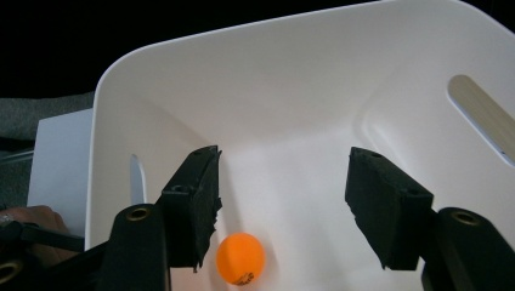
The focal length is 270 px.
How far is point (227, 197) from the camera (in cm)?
26.9
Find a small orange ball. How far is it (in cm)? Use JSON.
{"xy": [241, 258], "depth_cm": 21.9}
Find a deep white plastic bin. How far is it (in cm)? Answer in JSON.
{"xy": [304, 78], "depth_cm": 23.4}
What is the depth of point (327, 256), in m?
0.239
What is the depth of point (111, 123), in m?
0.153
